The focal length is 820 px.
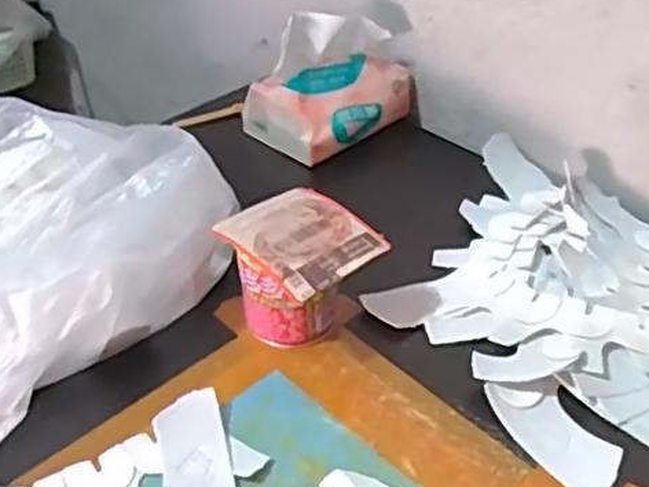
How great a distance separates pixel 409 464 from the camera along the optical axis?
467 millimetres

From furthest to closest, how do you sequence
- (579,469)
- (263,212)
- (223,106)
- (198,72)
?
(198,72), (223,106), (263,212), (579,469)

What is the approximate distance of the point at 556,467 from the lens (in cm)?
46.0

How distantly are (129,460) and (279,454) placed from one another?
85 mm

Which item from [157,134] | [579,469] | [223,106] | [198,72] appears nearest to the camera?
[579,469]

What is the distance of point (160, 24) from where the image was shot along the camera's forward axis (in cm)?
111.1

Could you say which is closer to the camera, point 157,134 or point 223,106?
point 157,134

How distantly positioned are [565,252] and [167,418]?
11.51 inches

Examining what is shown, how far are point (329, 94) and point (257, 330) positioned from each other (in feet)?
0.851

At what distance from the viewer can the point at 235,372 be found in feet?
1.731

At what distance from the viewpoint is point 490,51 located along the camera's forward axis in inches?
26.87

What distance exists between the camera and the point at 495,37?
672mm

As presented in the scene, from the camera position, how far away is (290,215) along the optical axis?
539 mm

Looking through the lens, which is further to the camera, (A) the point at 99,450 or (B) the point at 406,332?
(B) the point at 406,332

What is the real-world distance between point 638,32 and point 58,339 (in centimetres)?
44.4

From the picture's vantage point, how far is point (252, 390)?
20.41 inches

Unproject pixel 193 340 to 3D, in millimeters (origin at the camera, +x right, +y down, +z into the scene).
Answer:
(-91, 68, 576)

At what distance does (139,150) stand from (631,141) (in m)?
0.370

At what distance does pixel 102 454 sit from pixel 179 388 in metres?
0.061

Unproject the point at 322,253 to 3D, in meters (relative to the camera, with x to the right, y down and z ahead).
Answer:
(-0.001, 0.007, 0.510)

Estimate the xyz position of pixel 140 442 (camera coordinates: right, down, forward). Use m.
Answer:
(-0.107, 0.116, 0.483)

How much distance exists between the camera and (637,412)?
1.575ft
